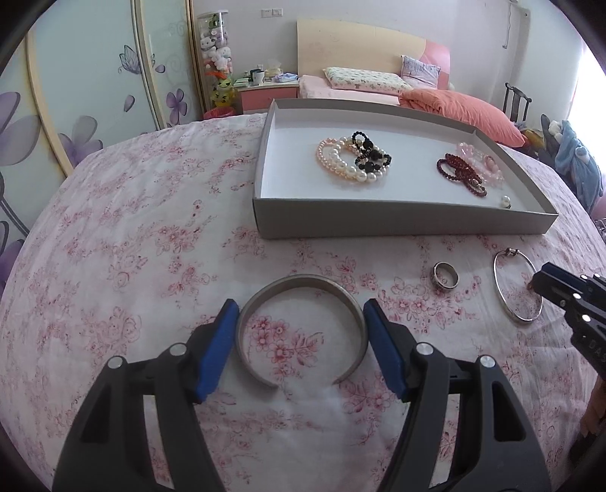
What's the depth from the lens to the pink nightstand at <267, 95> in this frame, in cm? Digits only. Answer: 150.3
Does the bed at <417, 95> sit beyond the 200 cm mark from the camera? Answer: no
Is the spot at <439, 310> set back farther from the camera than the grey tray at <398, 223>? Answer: no
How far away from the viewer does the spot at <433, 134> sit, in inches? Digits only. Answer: 10.7
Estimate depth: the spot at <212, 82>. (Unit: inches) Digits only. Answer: 58.7
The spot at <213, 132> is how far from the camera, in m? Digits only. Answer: 0.270
